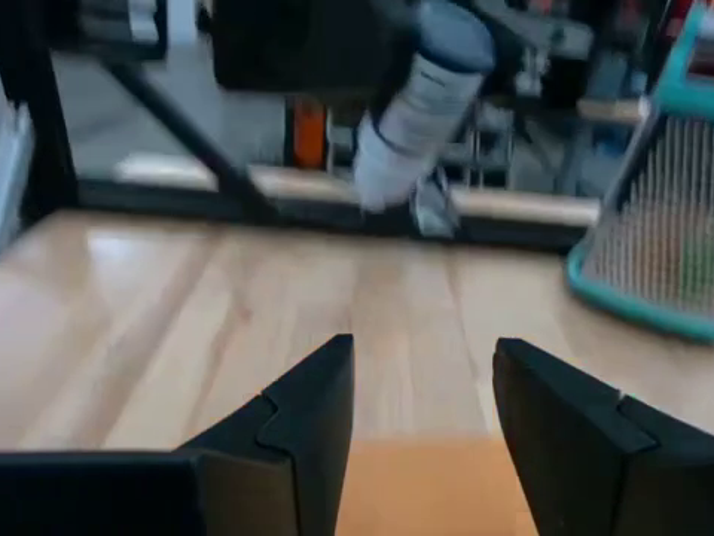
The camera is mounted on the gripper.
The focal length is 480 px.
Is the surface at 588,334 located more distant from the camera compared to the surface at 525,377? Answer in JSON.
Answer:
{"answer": true}
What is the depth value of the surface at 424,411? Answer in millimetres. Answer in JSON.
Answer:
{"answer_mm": 327}
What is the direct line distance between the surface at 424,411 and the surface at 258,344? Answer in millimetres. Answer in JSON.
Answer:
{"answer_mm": 136}
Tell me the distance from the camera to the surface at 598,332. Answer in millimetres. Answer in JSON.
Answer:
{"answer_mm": 423}
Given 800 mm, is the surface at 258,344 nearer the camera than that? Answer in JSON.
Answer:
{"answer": true}
